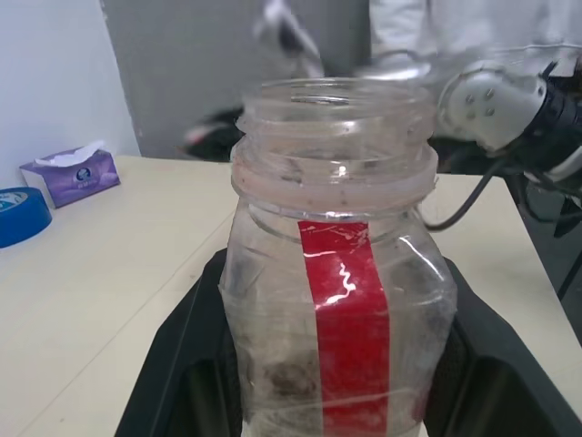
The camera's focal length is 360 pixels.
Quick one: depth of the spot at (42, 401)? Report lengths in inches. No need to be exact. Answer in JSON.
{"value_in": 11}
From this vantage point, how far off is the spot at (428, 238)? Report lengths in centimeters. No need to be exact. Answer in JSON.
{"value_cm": 7}
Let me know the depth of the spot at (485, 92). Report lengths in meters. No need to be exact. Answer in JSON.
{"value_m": 0.24}
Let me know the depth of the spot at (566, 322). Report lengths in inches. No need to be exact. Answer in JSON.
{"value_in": 12}
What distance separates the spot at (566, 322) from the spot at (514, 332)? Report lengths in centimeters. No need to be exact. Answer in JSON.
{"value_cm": 31}
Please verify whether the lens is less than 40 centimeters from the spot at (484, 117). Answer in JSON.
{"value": true}
